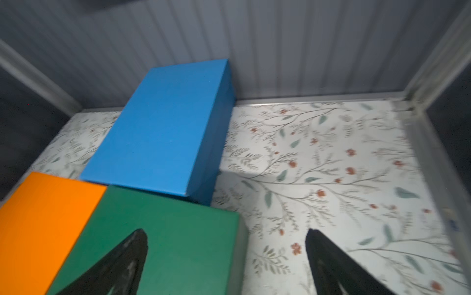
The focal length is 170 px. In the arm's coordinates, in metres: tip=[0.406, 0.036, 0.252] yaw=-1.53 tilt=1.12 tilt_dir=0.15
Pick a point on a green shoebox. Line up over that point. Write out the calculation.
Green shoebox: at (182, 239)
Spot straight below the gripper: (260, 265)
Gap right in the picture: about -0.094 m
Gap up in the picture: about 0.023 m
Picture right, in the arm's axes = (cos(yaw), sin(yaw)) = (cos(-1.53), sin(-1.53)) = (0.041, -0.999)
Picture up, in the arm's axes = (-sin(yaw), cos(yaw)) = (0.999, 0.041)
Move = gap right * picture right + gap up * picture up = -0.094 * (0.041, -0.999) + 0.023 * (0.999, 0.041) = (0.019, 0.095) m
Target = tip + move = (0.406, 0.036) + (0.019, 0.095) = (0.425, 0.131) m
Length of the move = sqrt(0.019^2 + 0.095^2) = 0.097 m
Already lined up (within 0.02 m)? 0.097 >= 0.02, so no
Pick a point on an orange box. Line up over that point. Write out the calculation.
Orange box: at (46, 212)
Spot straight below the gripper: (260, 265)
Gap right in the picture: about -0.384 m
Gap up in the picture: about 0.074 m
Picture right, in the arm's axes = (cos(yaw), sin(yaw)) = (cos(-1.53), sin(-1.53)) = (0.041, -0.999)
Picture up, in the arm's axes = (-sin(yaw), cos(yaw)) = (0.999, 0.041)
Move = gap right * picture right + gap up * picture up = -0.384 * (0.041, -0.999) + 0.074 * (0.999, 0.041) = (0.058, 0.387) m
Target = tip + move = (0.406, 0.036) + (0.058, 0.387) = (0.464, 0.423) m
Length of the move = sqrt(0.058^2 + 0.387^2) = 0.391 m
Already lined up (within 0.02 m)? 0.391 >= 0.02, so no
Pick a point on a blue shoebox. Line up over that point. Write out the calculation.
Blue shoebox: at (159, 153)
Spot straight below the gripper: (260, 265)
Gap right in the picture: about -0.164 m
Gap up in the picture: about 0.161 m
Picture right, in the arm's axes = (cos(yaw), sin(yaw)) = (cos(-1.53), sin(-1.53)) = (0.041, -0.999)
Picture up, in the arm's axes = (-sin(yaw), cos(yaw)) = (0.999, 0.041)
Move = gap right * picture right + gap up * picture up = -0.164 * (0.041, -0.999) + 0.161 * (0.999, 0.041) = (0.154, 0.170) m
Target = tip + move = (0.406, 0.036) + (0.154, 0.170) = (0.560, 0.206) m
Length of the move = sqrt(0.154^2 + 0.170^2) = 0.229 m
Already lined up (within 0.02 m)? 0.229 >= 0.02, so no
